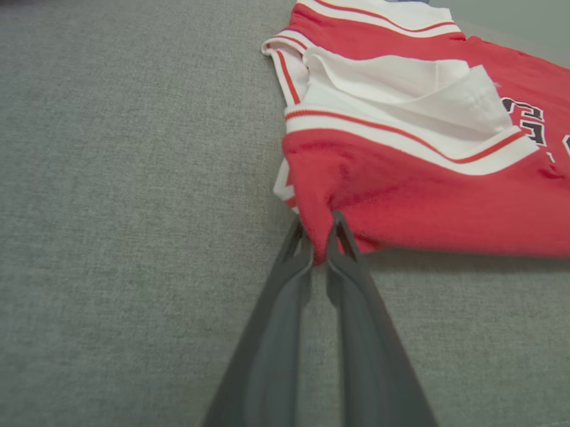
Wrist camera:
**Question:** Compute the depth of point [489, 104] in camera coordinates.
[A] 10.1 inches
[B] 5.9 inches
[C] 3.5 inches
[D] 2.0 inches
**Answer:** [B] 5.9 inches

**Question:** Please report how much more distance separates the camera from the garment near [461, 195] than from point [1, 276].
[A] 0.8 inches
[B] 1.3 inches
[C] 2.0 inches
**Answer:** [A] 0.8 inches

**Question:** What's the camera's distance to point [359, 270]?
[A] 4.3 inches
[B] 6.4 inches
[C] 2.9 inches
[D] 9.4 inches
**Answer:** [C] 2.9 inches

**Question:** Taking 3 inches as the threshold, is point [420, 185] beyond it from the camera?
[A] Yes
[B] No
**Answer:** [A] Yes

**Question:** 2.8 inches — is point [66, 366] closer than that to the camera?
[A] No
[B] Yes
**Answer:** [A] No

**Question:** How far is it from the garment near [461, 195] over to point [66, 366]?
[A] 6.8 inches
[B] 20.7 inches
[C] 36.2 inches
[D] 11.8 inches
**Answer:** [A] 6.8 inches

